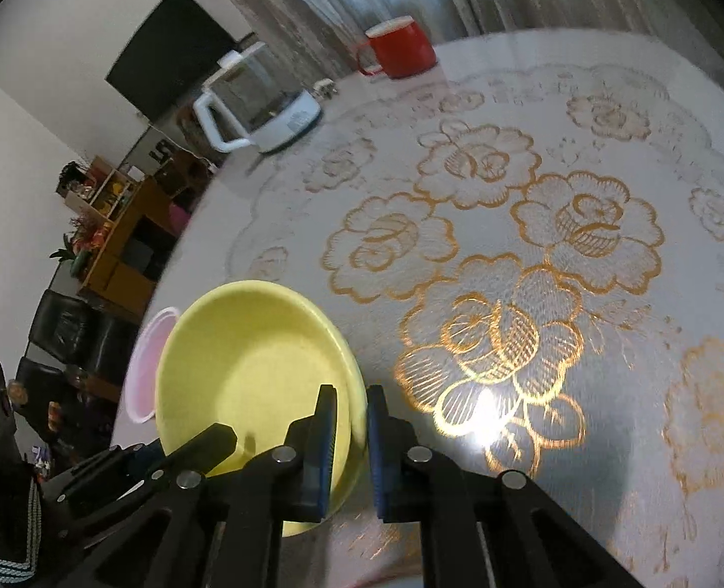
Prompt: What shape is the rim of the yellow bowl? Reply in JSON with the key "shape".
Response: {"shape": "round"}

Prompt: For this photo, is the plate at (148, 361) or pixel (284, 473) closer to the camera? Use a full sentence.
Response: Between the plate at (148, 361) and pixel (284, 473), the one that comes first in depth is pixel (284, 473).

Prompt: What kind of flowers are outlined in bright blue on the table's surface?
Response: The flowers on the table's surface are outlined in gold, not blue, and they look like roses.

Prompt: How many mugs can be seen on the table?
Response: There is one mug on the table.

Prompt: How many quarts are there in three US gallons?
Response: There are 12 quarts in three US gallons.

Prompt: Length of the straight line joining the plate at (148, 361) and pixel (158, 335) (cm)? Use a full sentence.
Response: Going straight from the plate at (148, 361) to pixel (158, 335) covers 3.2 cm.

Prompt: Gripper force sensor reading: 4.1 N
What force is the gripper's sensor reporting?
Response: The gripper's force sensor is reporting 4.1 N.

